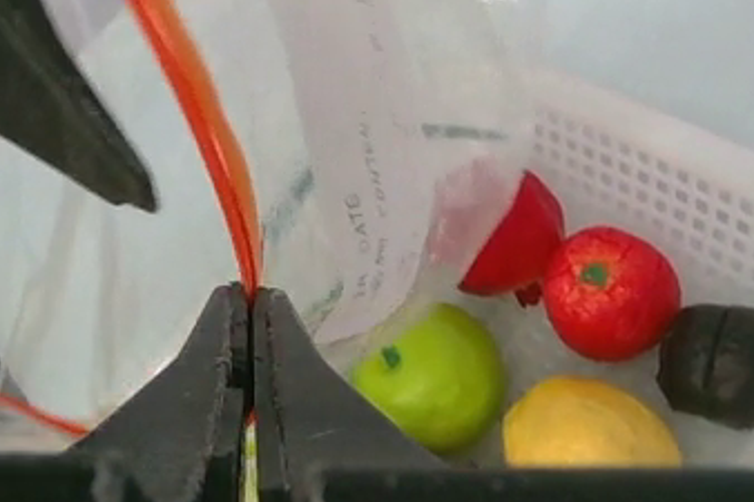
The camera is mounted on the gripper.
Operator: Estimate the camera's range to the red fruit located at (610, 284).
Robot: 41.9 cm
Operator: In three-dimensional space, how far apart are the lemon located at (574, 422) and the red fruit located at (610, 284)?
Robot: 7.2 cm
Operator: Depth estimate for the lemon located at (574, 422), please.
Robot: 38.7 cm
Operator: how wide the red fruit located at (610, 284) is?
Robot: 6.4 cm
